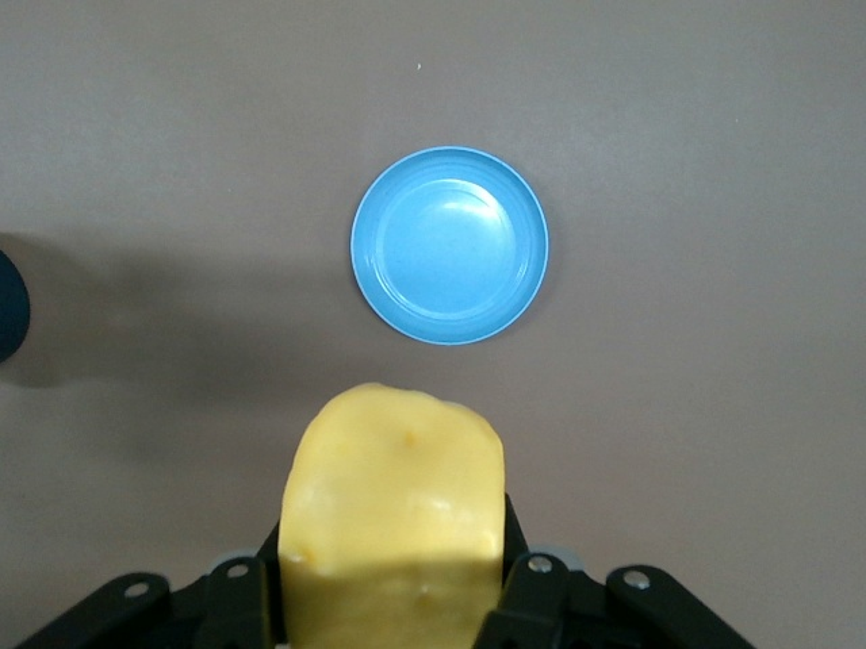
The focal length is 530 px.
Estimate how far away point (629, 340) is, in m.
0.557
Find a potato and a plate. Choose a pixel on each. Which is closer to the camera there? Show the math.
Potato: pixel (393, 514), depth ≈ 11.9 cm
Plate: pixel (449, 244), depth ≈ 53.8 cm
Compare the depths: 11.9 < 53.8
Answer: potato
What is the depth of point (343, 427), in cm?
12.9
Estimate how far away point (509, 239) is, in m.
0.534
